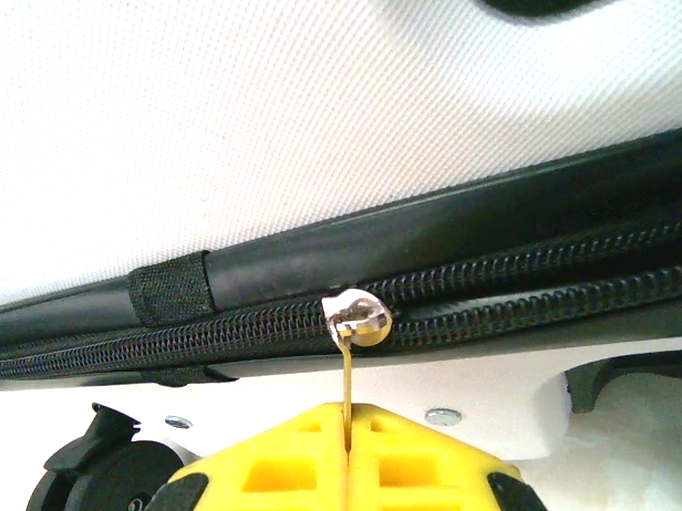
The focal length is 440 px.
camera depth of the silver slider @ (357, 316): 3.1 in
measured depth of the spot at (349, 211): 3.1 in
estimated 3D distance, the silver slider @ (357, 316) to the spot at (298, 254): 0.6 in
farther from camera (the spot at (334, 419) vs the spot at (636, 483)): The spot at (636, 483)
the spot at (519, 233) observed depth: 2.8 in
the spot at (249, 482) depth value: 2.6 in
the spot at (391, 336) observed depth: 3.2 in
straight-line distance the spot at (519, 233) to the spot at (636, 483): 4.7 in
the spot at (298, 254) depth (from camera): 3.2 in
